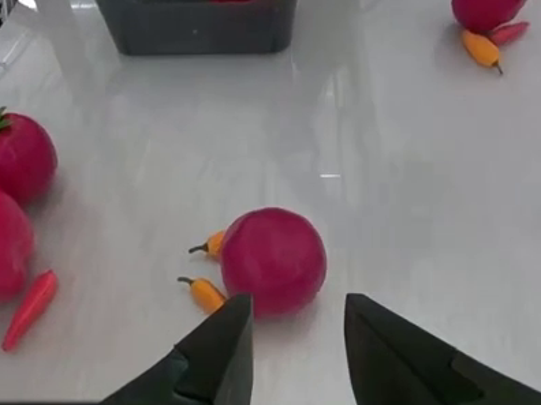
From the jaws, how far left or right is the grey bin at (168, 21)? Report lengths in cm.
Left: 9.8 cm.
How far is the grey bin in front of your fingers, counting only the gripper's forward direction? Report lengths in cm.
35.7 cm.
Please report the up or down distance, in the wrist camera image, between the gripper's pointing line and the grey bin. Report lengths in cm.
Up: 9.8 cm.
